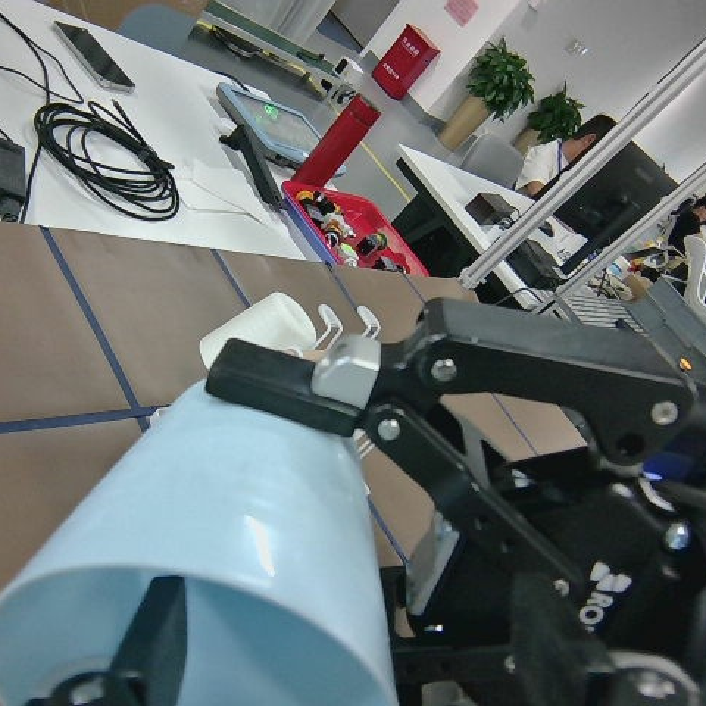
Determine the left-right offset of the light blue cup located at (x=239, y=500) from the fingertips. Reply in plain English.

Laterally, the light blue cup located at (x=239, y=500) lies away from the gripper tips by 0.028 metres left.

